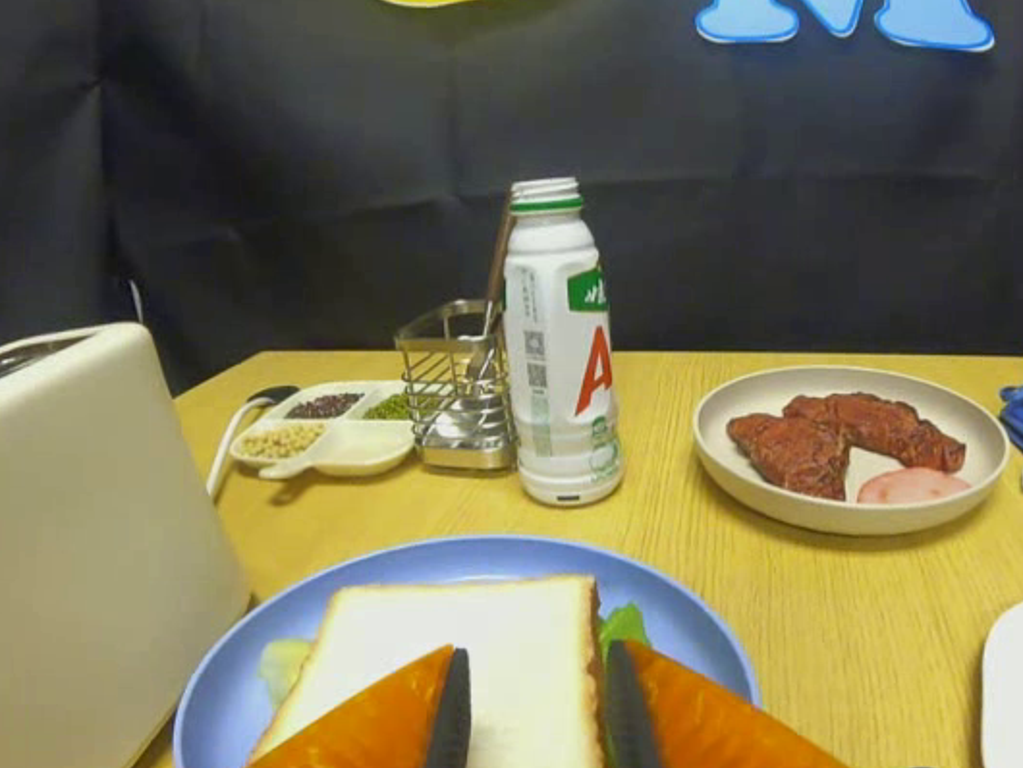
- which nearer the round wooden table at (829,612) vs the white bottle: the round wooden table
- object width the white bottle: 6 cm
- the blue plate z distance from camera: 27 cm
